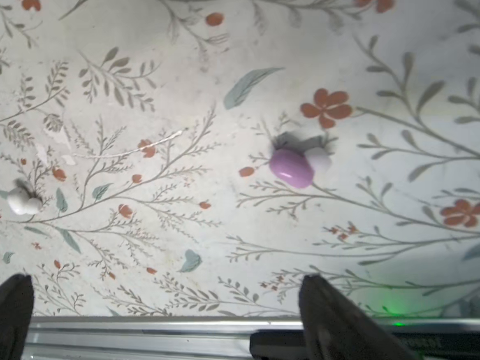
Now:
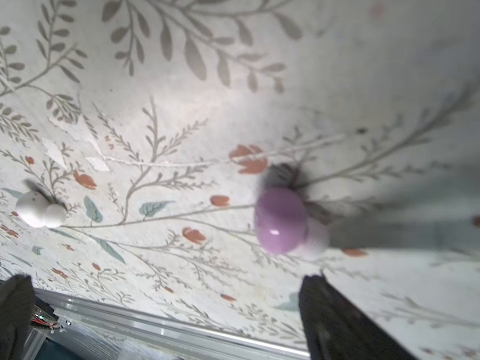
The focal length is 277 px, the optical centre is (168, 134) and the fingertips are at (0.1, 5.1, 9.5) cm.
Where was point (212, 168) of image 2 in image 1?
[130, 155]
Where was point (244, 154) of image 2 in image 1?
[144, 145]
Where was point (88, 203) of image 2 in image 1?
[59, 194]
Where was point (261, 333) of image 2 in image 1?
[178, 308]
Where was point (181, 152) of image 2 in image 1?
[115, 146]
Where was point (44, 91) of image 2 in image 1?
[43, 112]
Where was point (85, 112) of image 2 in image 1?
[65, 124]
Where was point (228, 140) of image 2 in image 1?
[136, 137]
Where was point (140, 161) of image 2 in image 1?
[94, 154]
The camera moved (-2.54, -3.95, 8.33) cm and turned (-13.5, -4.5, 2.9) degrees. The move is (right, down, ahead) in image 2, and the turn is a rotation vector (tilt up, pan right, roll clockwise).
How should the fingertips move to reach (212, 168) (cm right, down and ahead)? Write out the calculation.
Same point in image 1: (130, 155)
Lens distortion: small
Without the rotation = (130, 155) rotated by (13.5, 4.5, -2.9) degrees = (151, 91)
Disparity in y = 91 - 168 = -77 px
Pixels from centre = 91 - 134 = -43 px
Depth = (focal length * move down - pixels from centre * move ahead) / disparity = (277 * (-3.95) - (-43) * 8.33) / (-77) = (-1094.15 - (-358.19)) / (-77) = -735.96 / (-77) = 9.6 cm
Right of the camera = (x - centre x) * depth / focal length = (212 - 168) * 9.6 / 277 = 1.5 cm
Down from the camera = (y - centre y) * depth / focal length = (168 - 134) * 9.6 / 277 = 1.2 cm
From the fingertips = (right, down, depth) - fingertips = (1.5, 1.2, 9.6) - (0.1, 5.1, 9.5) = (1.4, -3.9, 0.1) cm
Between the fingers? no
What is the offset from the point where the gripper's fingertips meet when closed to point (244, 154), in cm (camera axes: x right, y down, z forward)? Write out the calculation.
Same point in image 1: (144, 145)
Lens distortion: small
Without the rotation = (144, 145) rotated by (13.5, 4.5, -2.9) degrees = (165, 80)
Disparity in x = 165 - 244 = -79 px
Pixels from centre = 165 - 168 = -3 px
Depth = (focal length * move right - pixels from centre * move ahead) / disparity = (277 * (-2.54) - (-3) * 8.33) / (-79) = (-703.58 - (-24.99)) / (-79) = -678.59 / (-79) = 8.6 cm
Right of the camera = (x - centre x) * depth / focal length = (244 - 168) * 8.6 / 277 = 2.4 cm
Down from the camera = (y - centre y) * depth / focal length = (154 - 134) * 8.6 / 277 = 0.6 cm
From the fingertips = (right, down, depth) - fingertips = (2.4, 0.6, 8.6) - (0.1, 5.1, 9.5) = (2.3, -4.5, -0.9) cm
Between the fingers? no
